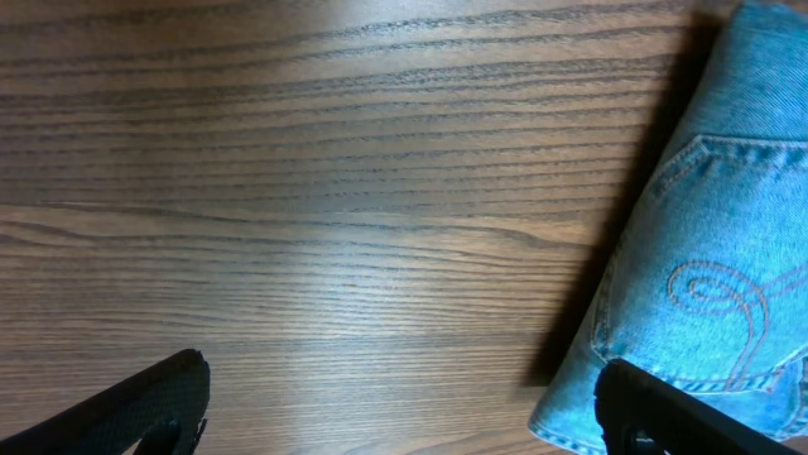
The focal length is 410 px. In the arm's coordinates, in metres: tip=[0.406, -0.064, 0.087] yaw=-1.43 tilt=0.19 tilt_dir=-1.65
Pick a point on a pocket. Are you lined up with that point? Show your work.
Pocket: pixel (702, 297)
Spot straight below the gripper: (363, 202)
Error right in the picture ≈ 0.143 m
Error up in the picture ≈ -0.034 m
Picture right, in the arm's axes = (cos(yaw), sin(yaw)) = (cos(-1.43), sin(-1.43)) = (0.140, -0.990)
Picture up, in the arm's axes = (-sin(yaw), cos(yaw)) = (0.990, 0.140)
Move = error right × picture right + error up × picture up = 0.143 × (0.140, -0.990) + (-0.034) × (0.990, 0.140) = (-0.014, -0.146) m
New position = tip + move = (0.406, -0.064) + (-0.014, -0.146) = (0.392, -0.210) m
Length of the move = √((-0.014)² + (-0.146)²) = 0.147 m
Lined up (within 0.02 m)? 0.147 ≥ 0.02, so no
